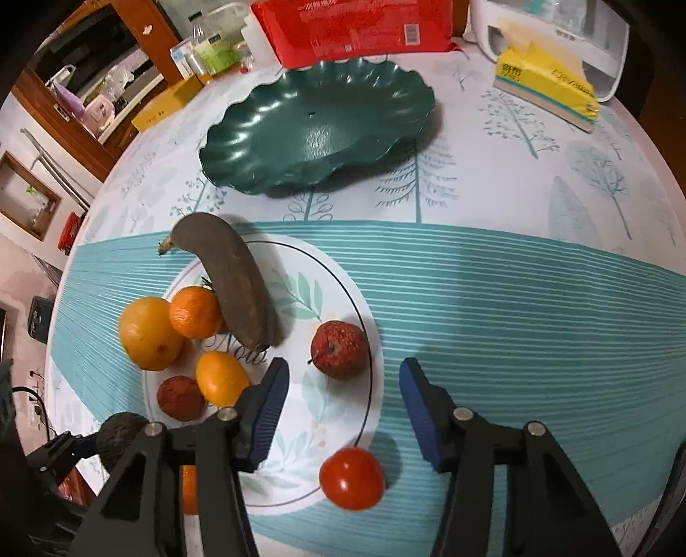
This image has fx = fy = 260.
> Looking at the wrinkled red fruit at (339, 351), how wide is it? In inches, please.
1.2 in
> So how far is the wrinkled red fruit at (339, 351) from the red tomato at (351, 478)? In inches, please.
2.5 in
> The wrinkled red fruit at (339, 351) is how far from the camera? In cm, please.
12.5 cm
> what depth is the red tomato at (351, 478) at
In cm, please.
10.1 cm
